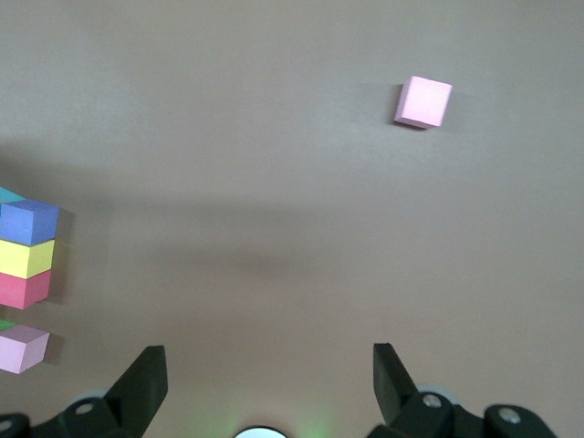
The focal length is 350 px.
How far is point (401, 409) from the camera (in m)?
0.12
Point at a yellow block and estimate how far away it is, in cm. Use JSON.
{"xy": [21, 260], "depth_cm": 62.1}
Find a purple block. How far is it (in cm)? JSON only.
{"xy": [27, 221], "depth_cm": 60.7}
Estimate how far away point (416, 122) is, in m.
0.56
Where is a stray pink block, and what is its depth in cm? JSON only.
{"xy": [422, 104], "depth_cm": 53.1}
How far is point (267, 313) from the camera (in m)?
0.67
